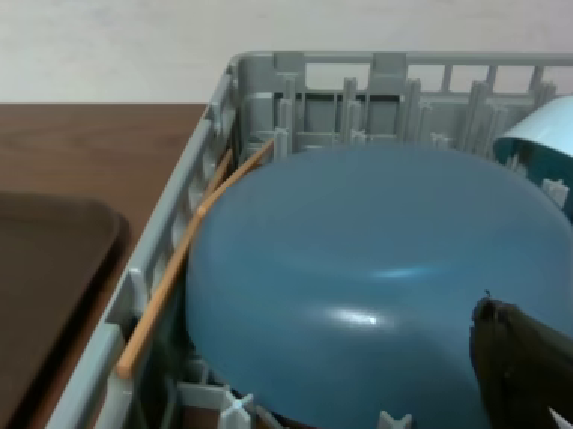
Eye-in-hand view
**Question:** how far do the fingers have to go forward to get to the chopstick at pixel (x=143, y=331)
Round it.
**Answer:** Approximately 8 centimetres.

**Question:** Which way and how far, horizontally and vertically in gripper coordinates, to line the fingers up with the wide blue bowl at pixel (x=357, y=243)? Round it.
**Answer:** You'd move 6 centimetres right and 5 centimetres down.

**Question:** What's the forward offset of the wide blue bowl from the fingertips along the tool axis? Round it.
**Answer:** The wide blue bowl is 11 centimetres ahead.

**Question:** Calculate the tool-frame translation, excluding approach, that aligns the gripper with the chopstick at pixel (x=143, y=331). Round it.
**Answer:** You'd move 3 centimetres left and 8 centimetres down.

